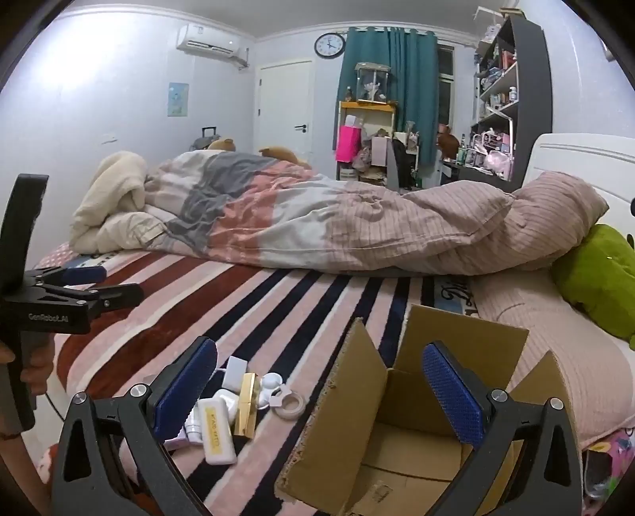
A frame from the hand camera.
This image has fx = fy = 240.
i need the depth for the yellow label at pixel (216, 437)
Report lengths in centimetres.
20.9 centimetres

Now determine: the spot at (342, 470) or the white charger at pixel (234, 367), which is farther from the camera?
the white charger at pixel (234, 367)

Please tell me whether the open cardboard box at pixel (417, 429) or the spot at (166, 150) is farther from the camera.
the spot at (166, 150)

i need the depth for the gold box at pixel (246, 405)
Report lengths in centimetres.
25.6 centimetres

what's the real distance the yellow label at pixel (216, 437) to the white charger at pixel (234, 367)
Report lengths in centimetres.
11.4 centimetres

